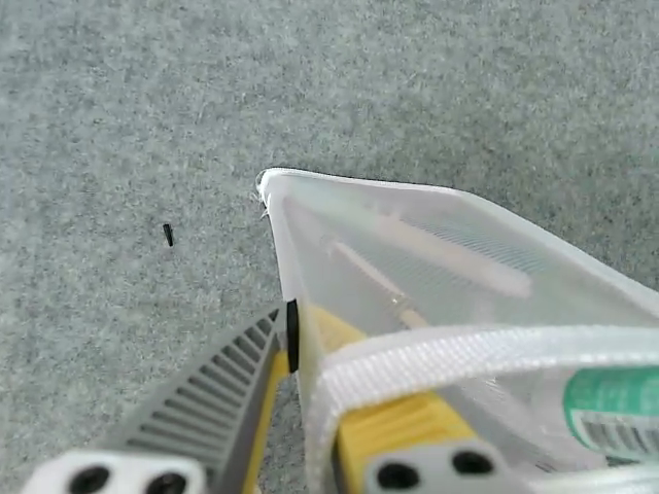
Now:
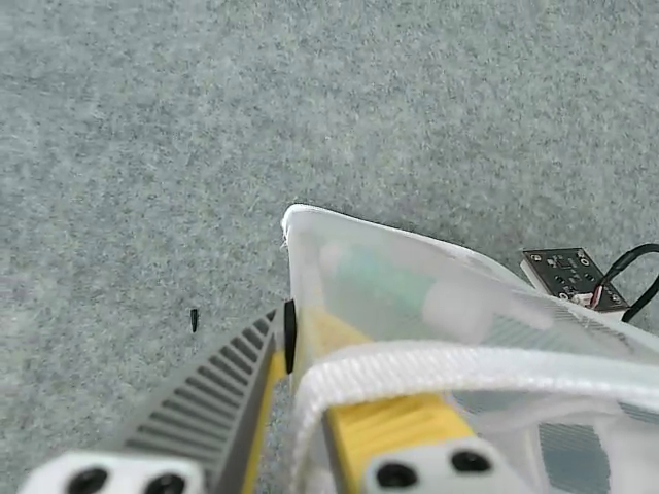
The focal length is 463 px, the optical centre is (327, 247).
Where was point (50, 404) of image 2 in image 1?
[50, 336]
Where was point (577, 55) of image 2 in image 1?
out of view
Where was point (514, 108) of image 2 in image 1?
out of view
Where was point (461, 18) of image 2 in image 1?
out of view
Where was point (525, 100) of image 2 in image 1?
out of view
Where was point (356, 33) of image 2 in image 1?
out of view
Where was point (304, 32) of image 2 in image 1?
out of view
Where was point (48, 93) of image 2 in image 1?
out of view
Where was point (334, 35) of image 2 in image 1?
out of view
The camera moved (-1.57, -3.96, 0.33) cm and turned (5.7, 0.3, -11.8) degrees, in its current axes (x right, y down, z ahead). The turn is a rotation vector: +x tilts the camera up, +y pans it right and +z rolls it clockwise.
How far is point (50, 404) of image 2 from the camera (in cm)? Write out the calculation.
In image 1: (50, 336)
Lens distortion: small
Without the rotation = (50, 336) rotated by (-5.7, -0.3, 11.8) degrees = (24, 324)
Shift in y = 324 - 404 = -80 px
Pixels from centre = 324 - 247 = 77 px
Depth = (focal length * move down - pixels from centre * move ahead) / shift = (463 * (-3.96) - 77 * 0.33) / (-80) = (-1833.48 - 25.41) / (-80) = -1858.89 / (-80) = 23.2 cm
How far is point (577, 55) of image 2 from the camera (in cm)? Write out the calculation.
In image 1: out of view, so can't triangulate
Estimated depth ~ 33.3 cm
